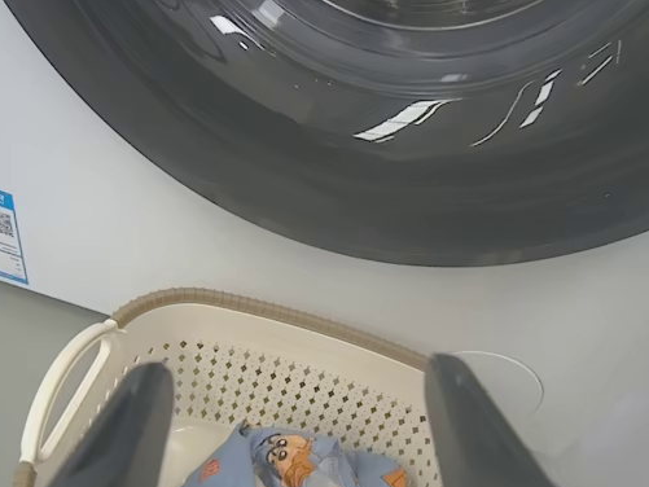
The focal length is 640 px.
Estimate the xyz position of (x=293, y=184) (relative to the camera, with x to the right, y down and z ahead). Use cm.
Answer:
(-1.9, -3.5, 38.8)

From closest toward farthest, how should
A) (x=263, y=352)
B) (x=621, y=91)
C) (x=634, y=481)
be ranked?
(x=621, y=91) → (x=263, y=352) → (x=634, y=481)

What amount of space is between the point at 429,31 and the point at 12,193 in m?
0.33

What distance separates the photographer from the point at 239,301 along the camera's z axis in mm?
480

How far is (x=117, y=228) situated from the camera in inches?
19.56

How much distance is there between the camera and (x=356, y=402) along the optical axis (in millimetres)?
511

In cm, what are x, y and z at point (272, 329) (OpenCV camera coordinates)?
(-4.0, 6.6, 49.0)

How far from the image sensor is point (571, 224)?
35.8cm

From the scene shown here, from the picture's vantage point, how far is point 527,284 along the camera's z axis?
45.1cm

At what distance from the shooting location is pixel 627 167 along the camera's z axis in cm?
33.1

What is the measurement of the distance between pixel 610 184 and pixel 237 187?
0.21 m

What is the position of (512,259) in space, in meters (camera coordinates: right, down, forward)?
(0.110, 0.010, 0.383)

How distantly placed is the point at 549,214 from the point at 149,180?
0.27 meters

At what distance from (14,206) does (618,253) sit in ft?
1.46

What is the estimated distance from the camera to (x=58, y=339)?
0.57 metres

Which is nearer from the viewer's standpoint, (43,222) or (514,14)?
(514,14)

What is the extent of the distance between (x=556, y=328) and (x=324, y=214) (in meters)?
0.20

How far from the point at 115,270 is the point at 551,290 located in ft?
1.12

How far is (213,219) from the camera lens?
470 mm

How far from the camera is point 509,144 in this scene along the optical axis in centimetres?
35.1

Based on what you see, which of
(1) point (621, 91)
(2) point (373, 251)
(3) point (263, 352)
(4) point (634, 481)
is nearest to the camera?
(1) point (621, 91)

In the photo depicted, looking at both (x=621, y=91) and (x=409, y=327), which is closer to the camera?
(x=621, y=91)

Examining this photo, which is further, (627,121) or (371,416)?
(371,416)
